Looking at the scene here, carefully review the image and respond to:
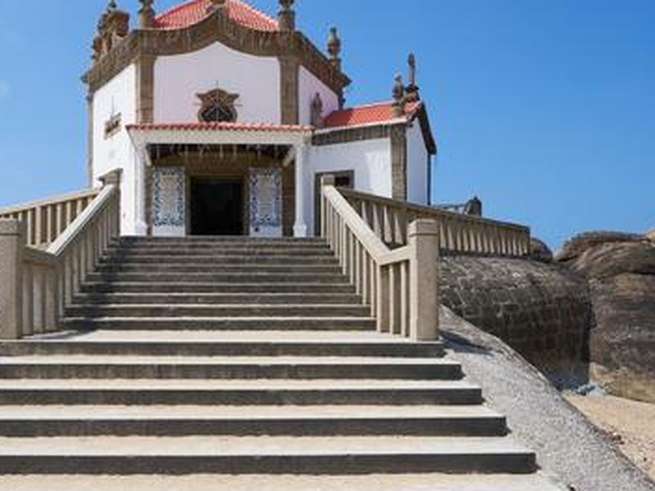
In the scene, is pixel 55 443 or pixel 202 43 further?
pixel 202 43

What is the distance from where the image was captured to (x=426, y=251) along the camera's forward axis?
6.93 meters

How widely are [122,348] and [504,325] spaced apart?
27.9ft

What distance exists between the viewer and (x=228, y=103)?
19288 millimetres

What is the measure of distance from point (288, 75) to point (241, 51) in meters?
1.73

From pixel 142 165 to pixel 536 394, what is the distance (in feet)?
42.0

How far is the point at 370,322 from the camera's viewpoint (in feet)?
26.1

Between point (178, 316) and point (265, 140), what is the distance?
9430mm

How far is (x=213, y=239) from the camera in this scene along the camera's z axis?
1166cm

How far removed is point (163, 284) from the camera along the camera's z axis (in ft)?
29.9

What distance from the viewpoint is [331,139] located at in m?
20.4

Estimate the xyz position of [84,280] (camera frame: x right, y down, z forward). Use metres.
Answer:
(-3.84, 0.55, 8.91)

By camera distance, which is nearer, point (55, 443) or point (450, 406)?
point (55, 443)

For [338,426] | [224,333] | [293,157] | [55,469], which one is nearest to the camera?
[55,469]

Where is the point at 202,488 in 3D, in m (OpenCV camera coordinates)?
(-0.94, 1.82, 4.27)

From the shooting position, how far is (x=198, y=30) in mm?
19241

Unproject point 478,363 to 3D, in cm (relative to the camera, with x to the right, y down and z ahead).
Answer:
(164, 133, 696)

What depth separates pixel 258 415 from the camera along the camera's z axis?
5229 mm

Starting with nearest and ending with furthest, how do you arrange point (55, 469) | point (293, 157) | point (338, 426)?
point (55, 469) < point (338, 426) < point (293, 157)

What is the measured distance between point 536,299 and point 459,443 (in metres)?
8.87

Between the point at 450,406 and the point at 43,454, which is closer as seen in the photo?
the point at 43,454

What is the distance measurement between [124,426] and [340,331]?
11.5ft

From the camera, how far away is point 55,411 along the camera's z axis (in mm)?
4985
